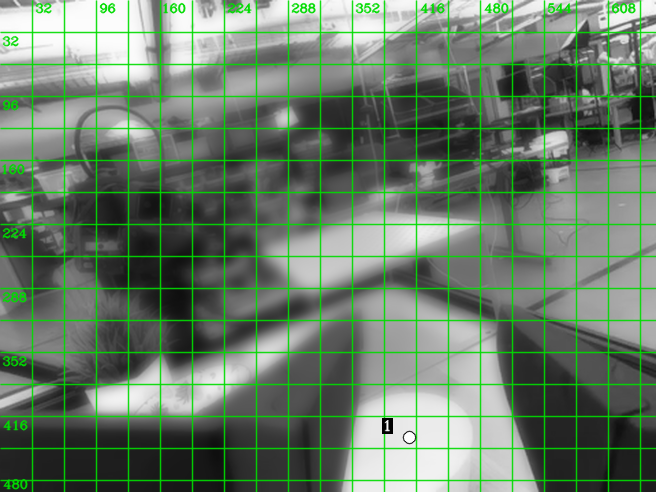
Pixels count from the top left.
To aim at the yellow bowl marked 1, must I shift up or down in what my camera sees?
Down.
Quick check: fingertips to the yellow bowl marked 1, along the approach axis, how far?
~19.3 cm.
